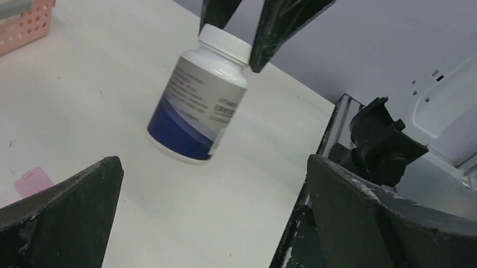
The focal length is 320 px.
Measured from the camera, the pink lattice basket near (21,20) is forty-two centimetres away.
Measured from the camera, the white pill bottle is twenty centimetres away.
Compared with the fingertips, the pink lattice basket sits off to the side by twenty-five centimetres left.
